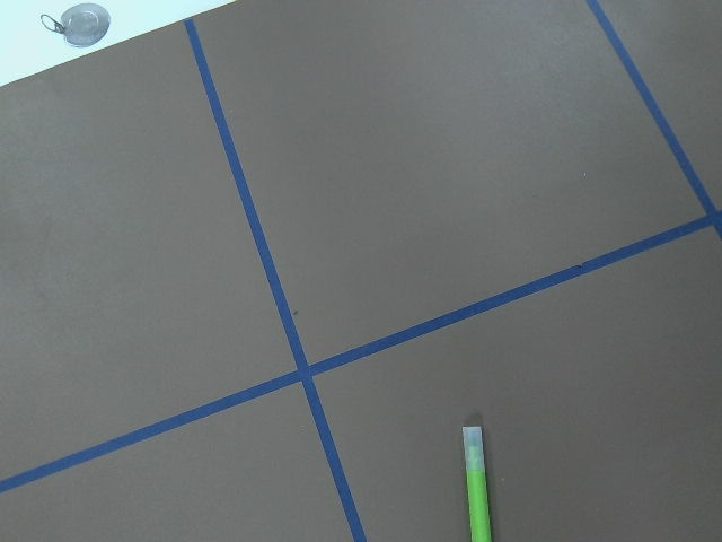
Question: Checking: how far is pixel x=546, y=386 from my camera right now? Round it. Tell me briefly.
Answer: From the viewpoint of this photo, pixel x=546, y=386 is 0.46 m away.

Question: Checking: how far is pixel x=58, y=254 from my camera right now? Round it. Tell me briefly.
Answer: From the viewpoint of this photo, pixel x=58, y=254 is 0.51 m away.

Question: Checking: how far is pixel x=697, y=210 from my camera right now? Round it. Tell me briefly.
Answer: From the viewpoint of this photo, pixel x=697, y=210 is 0.49 m away.

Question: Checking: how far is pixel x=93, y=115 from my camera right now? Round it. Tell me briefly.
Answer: From the viewpoint of this photo, pixel x=93, y=115 is 0.54 m away.

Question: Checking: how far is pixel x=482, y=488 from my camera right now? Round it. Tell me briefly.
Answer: From the viewpoint of this photo, pixel x=482, y=488 is 0.43 m away.

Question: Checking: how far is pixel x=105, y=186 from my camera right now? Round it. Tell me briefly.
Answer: From the viewpoint of this photo, pixel x=105, y=186 is 0.53 m away.

